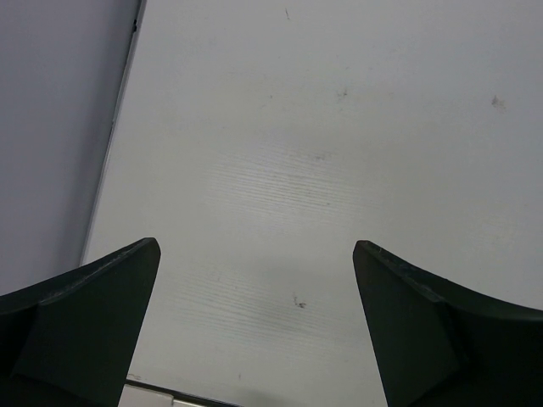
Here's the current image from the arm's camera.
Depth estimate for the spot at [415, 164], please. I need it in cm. Approximately 41.7 cm.
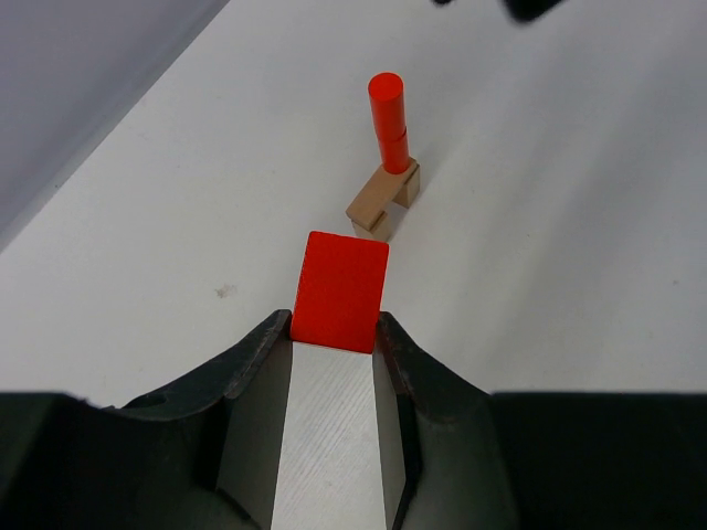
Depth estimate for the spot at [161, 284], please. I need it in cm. Approximately 45.4 cm.
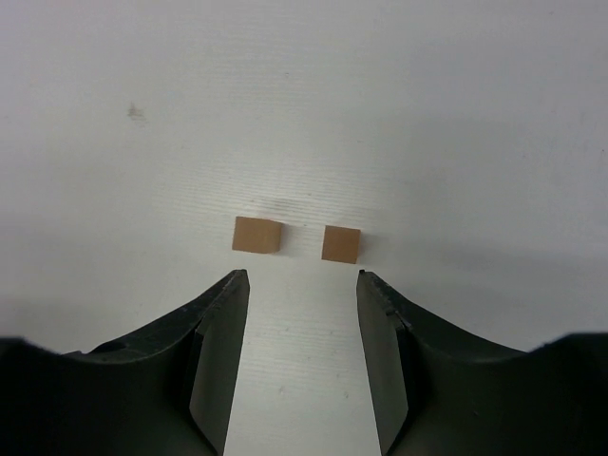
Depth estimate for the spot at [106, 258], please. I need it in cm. Approximately 33.4 cm.
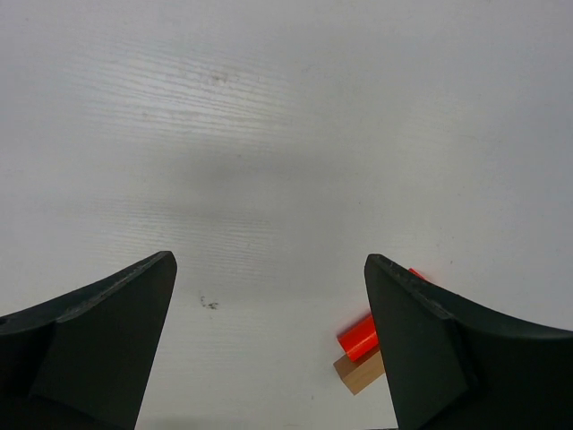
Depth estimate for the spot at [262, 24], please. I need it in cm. Approximately 26.0 cm.
